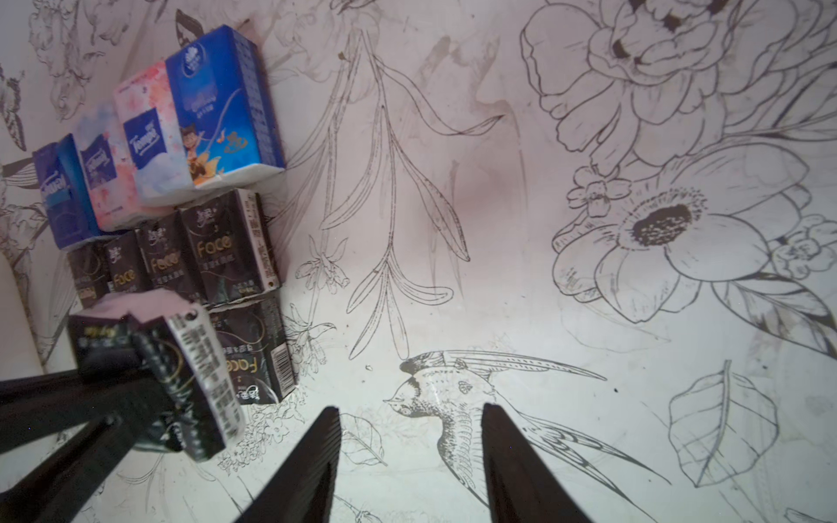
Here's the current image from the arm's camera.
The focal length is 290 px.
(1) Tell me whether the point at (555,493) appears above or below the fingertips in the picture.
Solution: below
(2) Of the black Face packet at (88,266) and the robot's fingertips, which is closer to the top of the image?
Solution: the black Face packet at (88,266)
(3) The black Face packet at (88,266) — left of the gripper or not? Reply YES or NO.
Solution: YES
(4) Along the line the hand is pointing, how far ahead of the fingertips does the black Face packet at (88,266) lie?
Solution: 5.5 in
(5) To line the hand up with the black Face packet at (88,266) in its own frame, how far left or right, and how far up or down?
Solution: 10.1 in to the left and 0.9 in down
